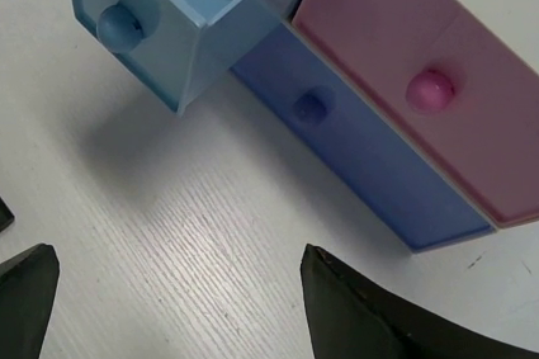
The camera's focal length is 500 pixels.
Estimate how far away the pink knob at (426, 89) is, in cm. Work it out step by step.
Real span ≈ 1.8 cm
Endpoints: (415, 78), (444, 107)
Apparent span = √((444 − 415)² + (107 − 78)²) = 41 px
Distance = focal length × real span / apparent span = 500 × 1.8 / 41 = 22.0 cm
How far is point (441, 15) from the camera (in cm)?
19.1
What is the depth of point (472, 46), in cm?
19.0
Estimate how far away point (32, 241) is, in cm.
29.2
